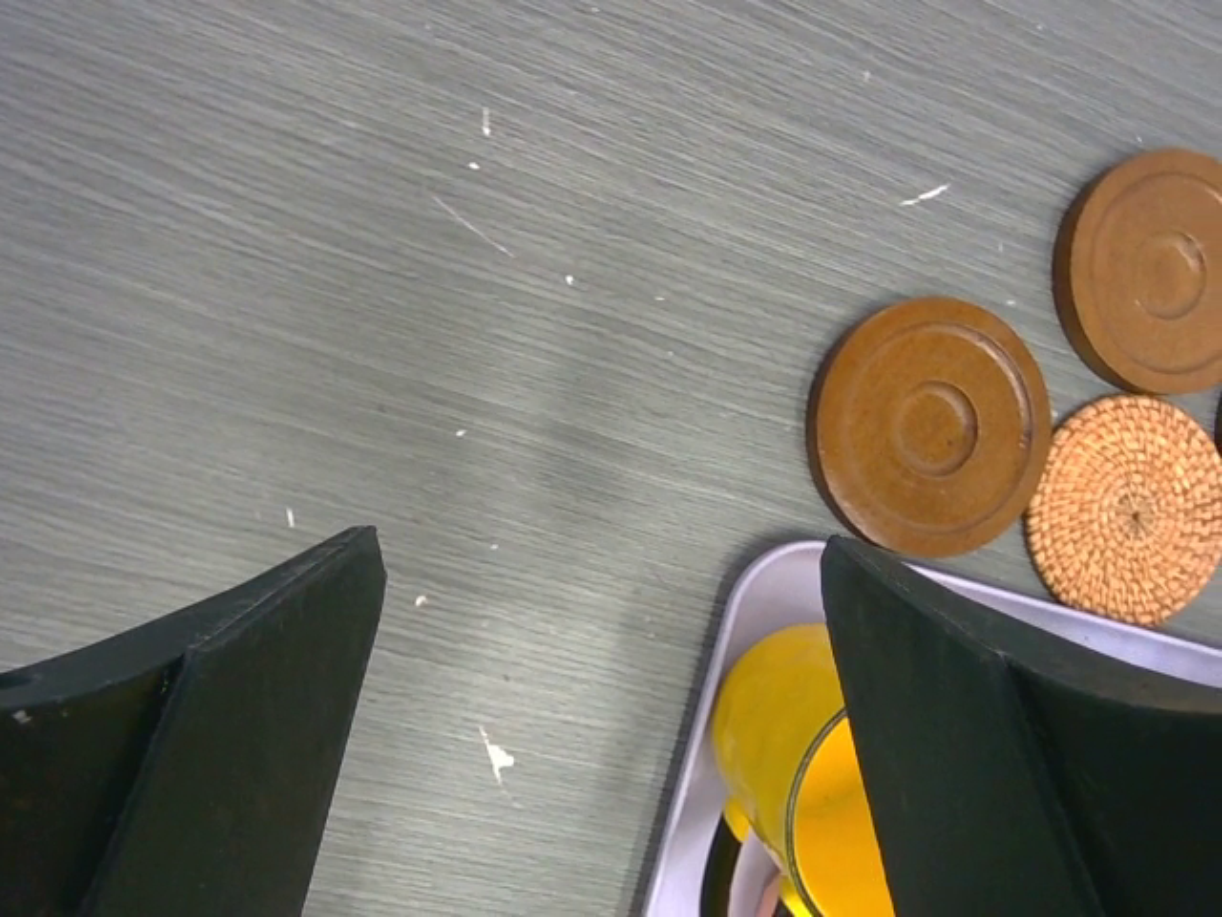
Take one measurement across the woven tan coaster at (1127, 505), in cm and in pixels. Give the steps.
Actual size ≈ 10.1 cm
Edges: (1124, 396), (1124, 619)
Size in the image = 619 - 396 = 223 px
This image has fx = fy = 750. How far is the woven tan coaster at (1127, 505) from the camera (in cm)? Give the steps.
Distance = focal length * actual size / size in the image = 750 * 10.1 / 223 = 34.0 cm
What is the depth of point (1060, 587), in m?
0.329
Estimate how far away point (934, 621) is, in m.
0.098
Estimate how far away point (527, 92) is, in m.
0.286
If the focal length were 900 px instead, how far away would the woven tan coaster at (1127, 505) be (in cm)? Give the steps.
Distance = focal length * actual size / size in the image = 900 * 10.1 / 223 = 40.8 cm
